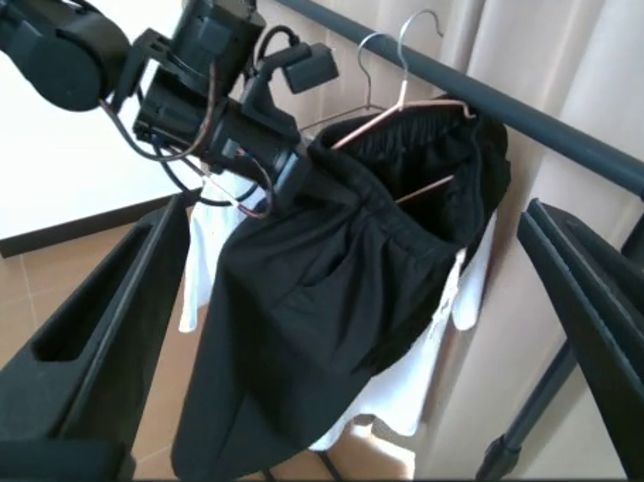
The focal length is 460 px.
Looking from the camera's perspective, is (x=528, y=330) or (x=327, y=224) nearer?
(x=327, y=224)

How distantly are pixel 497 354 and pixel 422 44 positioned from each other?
57.5cm

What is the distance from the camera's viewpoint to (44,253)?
5.945ft

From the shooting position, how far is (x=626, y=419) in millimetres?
92

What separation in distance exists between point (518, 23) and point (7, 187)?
1.80 m

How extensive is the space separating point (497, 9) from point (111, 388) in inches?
27.37

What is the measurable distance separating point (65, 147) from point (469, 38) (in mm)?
1589

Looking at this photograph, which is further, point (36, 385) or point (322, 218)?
point (322, 218)

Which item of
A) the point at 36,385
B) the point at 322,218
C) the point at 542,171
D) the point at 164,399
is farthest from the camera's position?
the point at 164,399

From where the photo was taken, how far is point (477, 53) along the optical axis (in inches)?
26.38

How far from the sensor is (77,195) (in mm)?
1840

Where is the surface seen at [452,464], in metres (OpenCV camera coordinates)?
(0.317, 0.544, 1.104)

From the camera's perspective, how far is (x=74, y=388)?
0.266 ft

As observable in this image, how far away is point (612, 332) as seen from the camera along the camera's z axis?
0.328 feet

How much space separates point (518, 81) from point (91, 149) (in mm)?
1642

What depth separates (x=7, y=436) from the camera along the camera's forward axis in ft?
0.24

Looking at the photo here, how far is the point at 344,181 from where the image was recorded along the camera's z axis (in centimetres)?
44.4

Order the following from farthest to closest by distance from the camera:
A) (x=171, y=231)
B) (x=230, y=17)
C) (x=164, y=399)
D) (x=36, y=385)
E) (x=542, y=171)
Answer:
(x=164, y=399) > (x=542, y=171) > (x=230, y=17) > (x=171, y=231) > (x=36, y=385)

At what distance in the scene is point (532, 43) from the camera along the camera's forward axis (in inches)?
23.60

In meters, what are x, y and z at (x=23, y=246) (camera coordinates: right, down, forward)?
(-1.197, 0.022, 1.814)

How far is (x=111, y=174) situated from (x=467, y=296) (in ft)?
5.31

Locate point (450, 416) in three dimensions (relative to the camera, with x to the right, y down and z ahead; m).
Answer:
(0.293, 0.398, 1.034)

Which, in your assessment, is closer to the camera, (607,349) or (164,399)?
(607,349)
